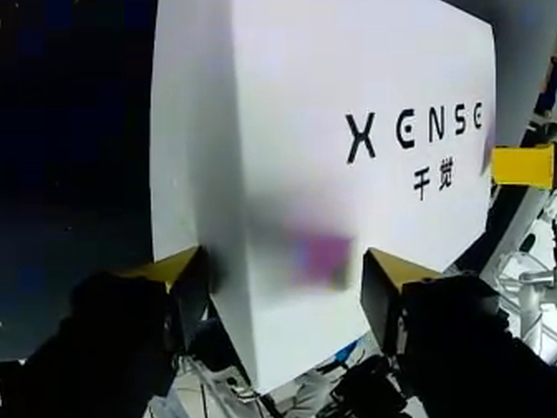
(1) What is the distance between the camera and point (x=169, y=78)? A rough figure will do.
Solution: 10 cm
(2) Point (x=194, y=171) from point (x=436, y=189), distance? A rough figure will do.
Solution: 11 cm
(3) Determine whether point (x=436, y=189) or point (x=70, y=24) is closer to the camera.
Solution: point (x=70, y=24)
(4) Could you figure out which of point (x=2, y=57) and point (x=140, y=238) is farther away?
Solution: point (x=140, y=238)
